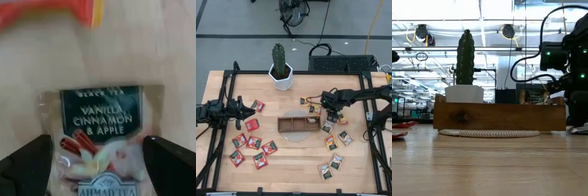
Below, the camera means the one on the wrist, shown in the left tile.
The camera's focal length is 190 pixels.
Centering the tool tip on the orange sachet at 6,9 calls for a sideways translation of 4 cm left.
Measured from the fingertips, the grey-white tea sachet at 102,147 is 1 cm away.
